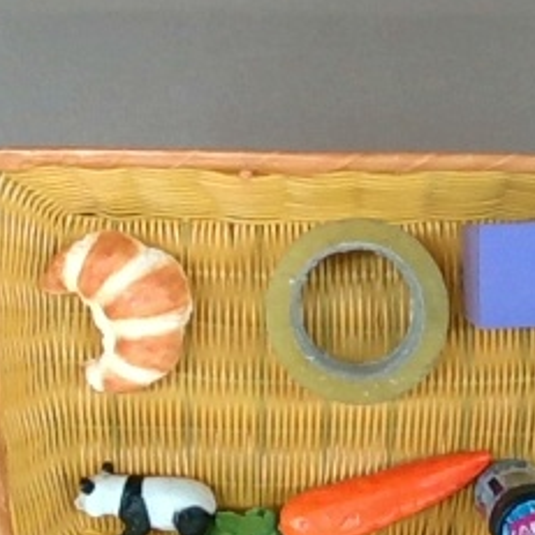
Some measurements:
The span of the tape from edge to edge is 4.3 in.
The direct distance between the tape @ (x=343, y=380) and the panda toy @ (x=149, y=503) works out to 5.9 in.
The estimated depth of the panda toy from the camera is 22.6 in.
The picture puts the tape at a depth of 21.7 in.
